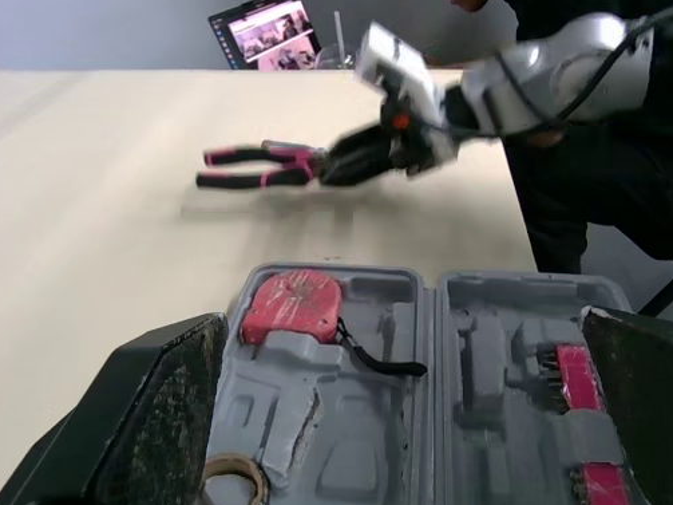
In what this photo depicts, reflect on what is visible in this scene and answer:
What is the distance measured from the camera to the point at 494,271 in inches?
13.52

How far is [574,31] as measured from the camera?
336mm

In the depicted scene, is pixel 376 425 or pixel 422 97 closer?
pixel 376 425

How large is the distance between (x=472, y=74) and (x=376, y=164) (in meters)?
0.096

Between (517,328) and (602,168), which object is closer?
(517,328)

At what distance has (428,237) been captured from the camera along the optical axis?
15.91 inches

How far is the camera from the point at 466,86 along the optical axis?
1.260ft

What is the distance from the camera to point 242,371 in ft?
0.978

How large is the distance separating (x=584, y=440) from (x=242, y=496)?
160 mm

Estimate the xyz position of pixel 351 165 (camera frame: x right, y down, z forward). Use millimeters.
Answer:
(12, -68, 423)

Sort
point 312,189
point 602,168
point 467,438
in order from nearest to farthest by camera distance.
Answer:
point 467,438 < point 312,189 < point 602,168

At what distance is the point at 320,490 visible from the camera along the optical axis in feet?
0.779

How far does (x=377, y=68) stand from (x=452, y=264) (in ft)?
0.472

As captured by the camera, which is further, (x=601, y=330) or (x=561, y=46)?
(x=561, y=46)

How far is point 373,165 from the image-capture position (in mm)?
419

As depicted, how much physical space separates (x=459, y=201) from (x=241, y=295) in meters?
0.204

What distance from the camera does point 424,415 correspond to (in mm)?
259

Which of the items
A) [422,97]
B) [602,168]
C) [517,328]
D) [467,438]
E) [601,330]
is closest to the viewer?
[601,330]

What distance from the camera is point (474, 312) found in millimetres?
326

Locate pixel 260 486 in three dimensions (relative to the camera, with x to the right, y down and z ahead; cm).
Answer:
(-3.4, 10.5, 23.3)

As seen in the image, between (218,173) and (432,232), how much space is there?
21.4 cm

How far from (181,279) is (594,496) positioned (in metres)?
0.285

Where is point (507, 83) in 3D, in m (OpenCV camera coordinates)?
(0.116, -0.114, 0.358)
